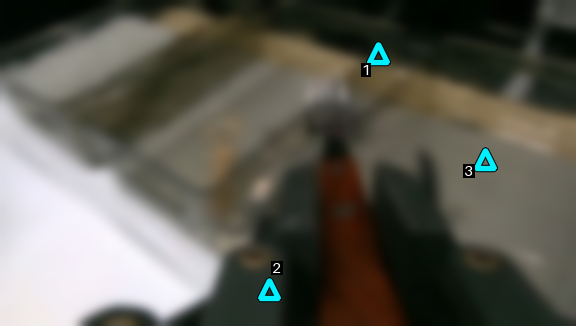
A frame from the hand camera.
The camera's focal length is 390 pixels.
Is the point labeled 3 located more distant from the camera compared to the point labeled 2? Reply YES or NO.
YES
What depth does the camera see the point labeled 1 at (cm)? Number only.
40.3
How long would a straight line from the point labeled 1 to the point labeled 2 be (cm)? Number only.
37.9
